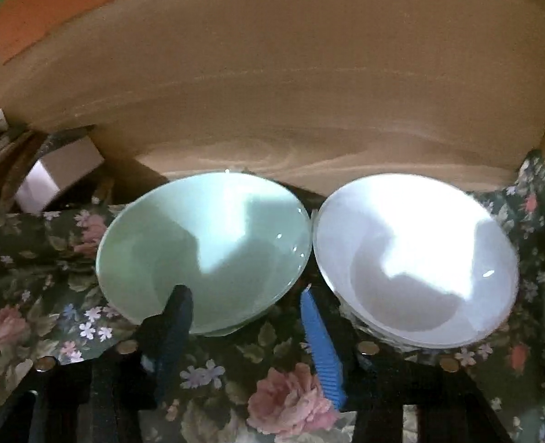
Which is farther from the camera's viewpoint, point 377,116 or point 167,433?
point 377,116

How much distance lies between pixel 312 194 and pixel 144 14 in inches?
8.09

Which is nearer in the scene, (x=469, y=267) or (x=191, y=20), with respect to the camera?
(x=191, y=20)

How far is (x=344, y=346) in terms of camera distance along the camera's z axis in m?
0.077

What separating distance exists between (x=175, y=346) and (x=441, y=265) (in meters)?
0.197

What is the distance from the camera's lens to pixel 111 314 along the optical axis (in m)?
0.186

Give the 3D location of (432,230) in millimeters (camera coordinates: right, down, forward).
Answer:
(129, 7, 202)

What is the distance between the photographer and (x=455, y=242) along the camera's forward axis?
18.8cm

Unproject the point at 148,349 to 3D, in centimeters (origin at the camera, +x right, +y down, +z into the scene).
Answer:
(-3.5, 3.7, 7.0)

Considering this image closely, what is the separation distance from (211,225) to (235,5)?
173 millimetres

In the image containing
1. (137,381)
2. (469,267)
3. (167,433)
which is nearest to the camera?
(137,381)

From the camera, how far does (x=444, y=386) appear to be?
0.189ft

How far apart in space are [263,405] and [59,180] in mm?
224

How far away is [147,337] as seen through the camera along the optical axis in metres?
0.075

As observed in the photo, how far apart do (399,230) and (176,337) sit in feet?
0.611

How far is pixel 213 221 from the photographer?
235mm

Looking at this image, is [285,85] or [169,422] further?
[285,85]

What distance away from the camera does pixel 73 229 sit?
0.628 feet

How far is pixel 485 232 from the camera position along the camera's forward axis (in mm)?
166

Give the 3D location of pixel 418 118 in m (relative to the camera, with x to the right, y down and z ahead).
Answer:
(0.116, -0.080, 0.190)

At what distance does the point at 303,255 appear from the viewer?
16.0 cm

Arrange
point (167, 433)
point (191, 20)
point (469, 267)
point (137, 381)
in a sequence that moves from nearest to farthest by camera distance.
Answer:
point (137, 381) < point (167, 433) < point (191, 20) < point (469, 267)

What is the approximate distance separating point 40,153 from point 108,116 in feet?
0.229
